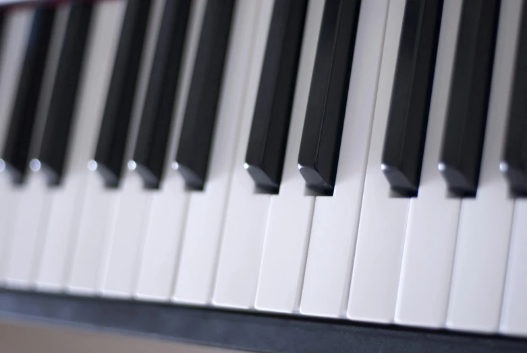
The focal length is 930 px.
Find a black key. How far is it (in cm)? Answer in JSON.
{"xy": [64, 92], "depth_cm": 42.1}
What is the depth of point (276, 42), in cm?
35.9
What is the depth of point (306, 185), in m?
0.344
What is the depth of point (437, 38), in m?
0.332
